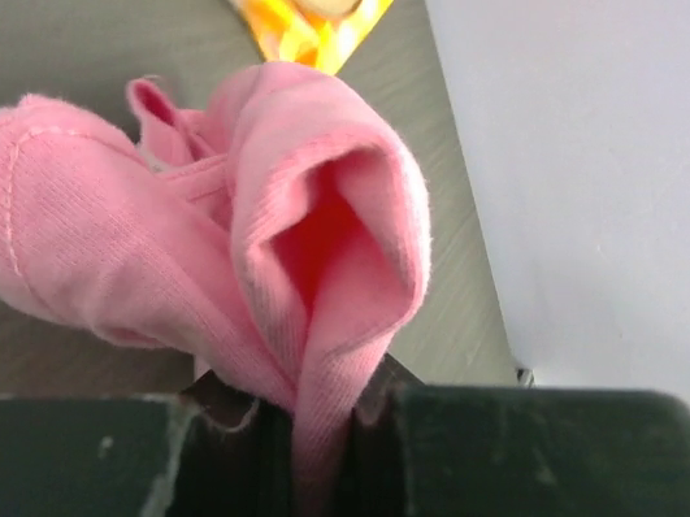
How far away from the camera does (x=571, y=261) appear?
65.9 cm

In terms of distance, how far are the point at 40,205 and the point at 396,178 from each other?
0.07 meters

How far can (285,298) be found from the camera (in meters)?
0.08

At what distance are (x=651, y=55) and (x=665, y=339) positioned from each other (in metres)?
0.34

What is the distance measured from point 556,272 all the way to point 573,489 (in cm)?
69.4

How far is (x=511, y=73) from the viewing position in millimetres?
588

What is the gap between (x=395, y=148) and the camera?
0.07 meters

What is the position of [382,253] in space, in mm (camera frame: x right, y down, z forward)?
(6, -1, 81)

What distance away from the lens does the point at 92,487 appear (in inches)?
1.18

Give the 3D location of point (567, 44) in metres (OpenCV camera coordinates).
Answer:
(0.239, -0.231, 0.550)

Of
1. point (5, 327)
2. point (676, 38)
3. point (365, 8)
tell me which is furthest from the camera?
point (676, 38)

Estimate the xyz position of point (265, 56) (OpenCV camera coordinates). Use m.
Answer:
(-0.054, -0.138, 0.340)

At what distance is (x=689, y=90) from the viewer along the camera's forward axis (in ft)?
1.70

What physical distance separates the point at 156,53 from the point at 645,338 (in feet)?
2.15

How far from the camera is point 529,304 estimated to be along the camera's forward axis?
0.71m

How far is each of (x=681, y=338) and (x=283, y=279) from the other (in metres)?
0.70

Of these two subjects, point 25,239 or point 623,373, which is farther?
point 623,373

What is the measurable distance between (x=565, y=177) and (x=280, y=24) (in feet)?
1.39

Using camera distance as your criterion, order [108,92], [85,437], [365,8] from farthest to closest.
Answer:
[365,8] > [108,92] > [85,437]

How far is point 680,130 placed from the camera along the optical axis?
0.54 meters

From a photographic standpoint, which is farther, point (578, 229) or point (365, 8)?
point (578, 229)

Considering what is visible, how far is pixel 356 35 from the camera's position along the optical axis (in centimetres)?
39.5

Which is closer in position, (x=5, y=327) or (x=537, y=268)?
(x=5, y=327)
